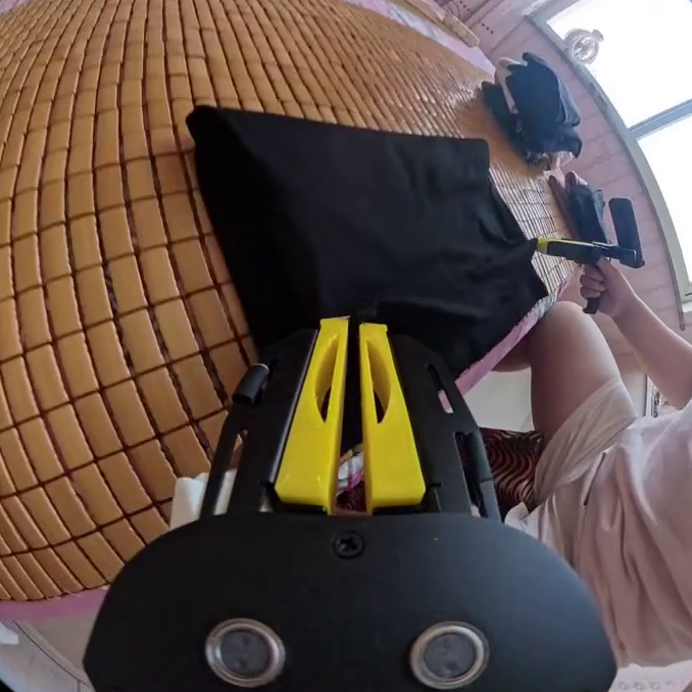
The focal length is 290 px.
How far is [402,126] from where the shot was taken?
1.190 feet

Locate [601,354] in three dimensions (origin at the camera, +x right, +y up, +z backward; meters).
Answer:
(0.521, -0.030, -0.444)

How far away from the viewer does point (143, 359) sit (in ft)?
0.565

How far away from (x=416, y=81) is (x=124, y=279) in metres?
0.642

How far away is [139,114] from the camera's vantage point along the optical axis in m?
0.173

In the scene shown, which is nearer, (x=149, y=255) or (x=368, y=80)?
(x=149, y=255)

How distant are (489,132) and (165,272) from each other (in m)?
0.788

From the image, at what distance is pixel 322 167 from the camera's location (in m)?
0.258

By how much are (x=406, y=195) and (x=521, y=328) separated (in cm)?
31.4

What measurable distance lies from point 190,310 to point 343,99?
14.00 inches

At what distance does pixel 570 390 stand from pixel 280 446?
577 millimetres

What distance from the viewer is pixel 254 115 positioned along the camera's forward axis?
22.5 cm

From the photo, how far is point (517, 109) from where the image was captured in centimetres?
52.5

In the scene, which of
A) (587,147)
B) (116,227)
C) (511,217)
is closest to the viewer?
(116,227)

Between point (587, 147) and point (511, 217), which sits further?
point (587, 147)

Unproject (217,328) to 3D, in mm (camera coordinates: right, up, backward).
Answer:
(-95, 12, -201)

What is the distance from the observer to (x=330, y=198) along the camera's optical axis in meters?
0.256

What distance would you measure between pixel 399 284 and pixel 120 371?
0.267 meters

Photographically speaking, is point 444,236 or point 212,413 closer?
point 212,413

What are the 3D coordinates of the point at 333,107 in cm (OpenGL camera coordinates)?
(-2.1, 31.2, -29.6)

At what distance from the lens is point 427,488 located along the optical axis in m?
0.064

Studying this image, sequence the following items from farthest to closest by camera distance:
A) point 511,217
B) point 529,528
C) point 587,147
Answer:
point 587,147 > point 511,217 > point 529,528

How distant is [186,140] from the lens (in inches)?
7.76
